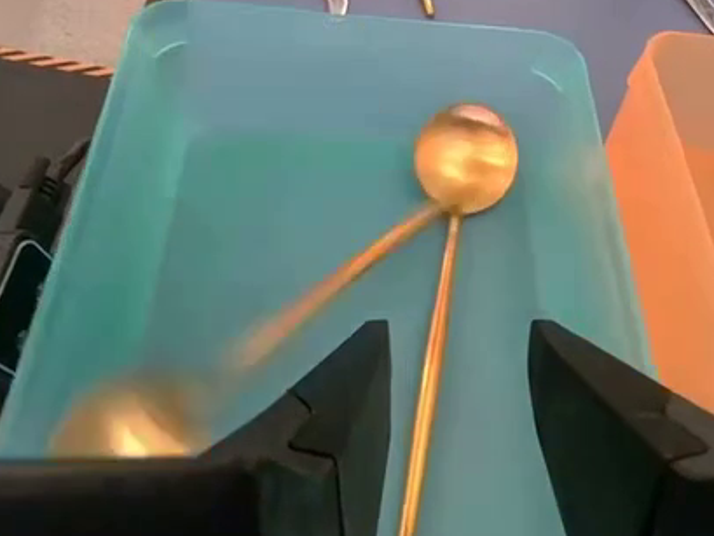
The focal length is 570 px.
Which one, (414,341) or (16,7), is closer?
(414,341)

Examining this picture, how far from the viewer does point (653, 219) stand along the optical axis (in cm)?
22.6

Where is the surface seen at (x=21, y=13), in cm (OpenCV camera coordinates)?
(-77.6, -59.3, 137.1)

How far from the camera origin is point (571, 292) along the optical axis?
23.6cm

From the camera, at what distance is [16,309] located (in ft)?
0.61

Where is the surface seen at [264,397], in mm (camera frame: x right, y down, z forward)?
(-35, 50, 225)

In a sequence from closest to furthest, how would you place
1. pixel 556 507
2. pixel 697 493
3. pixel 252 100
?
pixel 697 493
pixel 556 507
pixel 252 100

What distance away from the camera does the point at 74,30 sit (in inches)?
53.22

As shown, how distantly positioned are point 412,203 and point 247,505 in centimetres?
24.1

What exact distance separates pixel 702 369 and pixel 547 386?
0.14 meters

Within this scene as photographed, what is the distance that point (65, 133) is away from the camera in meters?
1.19

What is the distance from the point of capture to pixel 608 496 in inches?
2.90

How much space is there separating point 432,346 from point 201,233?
0.11 meters

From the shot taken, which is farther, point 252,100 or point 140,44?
point 252,100

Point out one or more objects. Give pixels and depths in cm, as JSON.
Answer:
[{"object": "blurred copper spoon", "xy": [276, 323], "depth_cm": 24.0}]

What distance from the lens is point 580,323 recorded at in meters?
0.23

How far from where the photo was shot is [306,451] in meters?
0.06

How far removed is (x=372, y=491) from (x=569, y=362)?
35 mm
